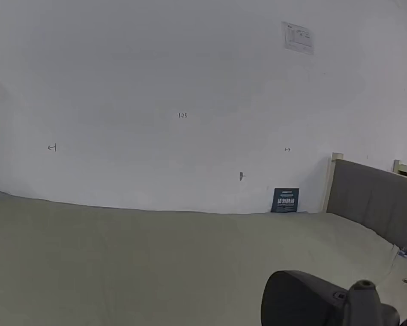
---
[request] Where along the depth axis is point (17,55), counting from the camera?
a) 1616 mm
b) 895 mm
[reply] b) 895 mm
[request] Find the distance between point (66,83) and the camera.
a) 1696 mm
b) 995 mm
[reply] b) 995 mm
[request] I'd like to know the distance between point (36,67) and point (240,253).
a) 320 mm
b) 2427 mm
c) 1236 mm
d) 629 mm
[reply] c) 1236 mm
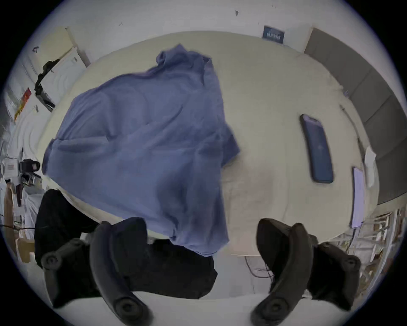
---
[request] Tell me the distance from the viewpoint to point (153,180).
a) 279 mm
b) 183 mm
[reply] b) 183 mm
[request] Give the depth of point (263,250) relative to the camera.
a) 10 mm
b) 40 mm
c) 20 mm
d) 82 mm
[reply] d) 82 mm
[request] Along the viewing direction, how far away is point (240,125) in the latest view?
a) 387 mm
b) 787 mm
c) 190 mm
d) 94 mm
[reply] c) 190 mm
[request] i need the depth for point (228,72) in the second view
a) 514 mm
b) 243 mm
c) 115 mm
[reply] b) 243 mm
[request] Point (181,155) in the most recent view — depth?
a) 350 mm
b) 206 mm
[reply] b) 206 mm
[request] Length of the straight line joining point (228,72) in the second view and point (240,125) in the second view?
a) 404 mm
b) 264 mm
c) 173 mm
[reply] c) 173 mm
